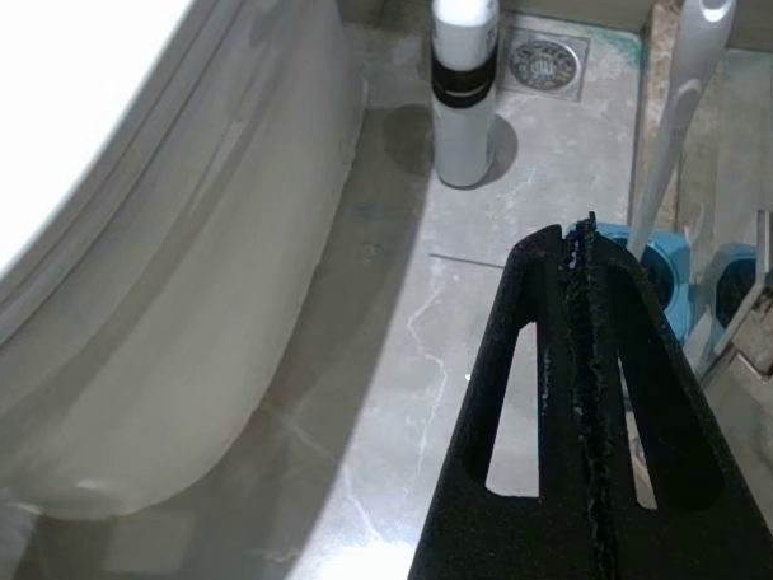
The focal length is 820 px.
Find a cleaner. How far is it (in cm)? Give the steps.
Location: (464, 65)
Edge pixels: (430, 61), (496, 61)
Size in pixels = 496 - 430 = 66 px
True size ≈ 5.6 cm
Distance = focal length × true size / size in pixels = 820 × 5.6 / 66 = 69.6 cm
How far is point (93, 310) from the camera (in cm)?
37.7
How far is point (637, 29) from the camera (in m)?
0.92
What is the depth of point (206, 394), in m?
0.62
